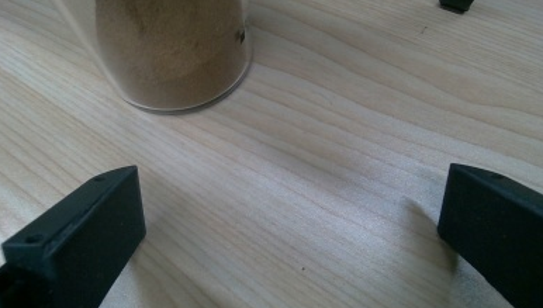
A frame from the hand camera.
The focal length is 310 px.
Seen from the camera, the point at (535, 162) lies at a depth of 10.9 cm.
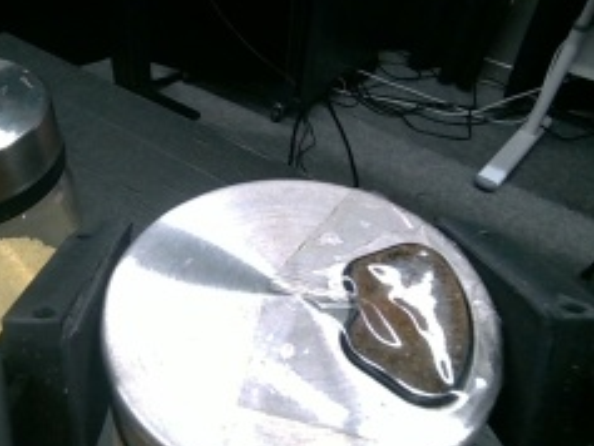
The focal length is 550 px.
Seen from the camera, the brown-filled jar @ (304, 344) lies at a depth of 7.2 cm.
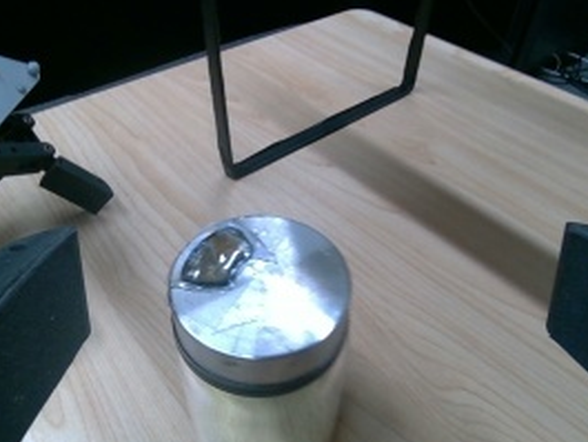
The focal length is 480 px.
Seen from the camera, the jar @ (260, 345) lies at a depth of 11.8 cm.
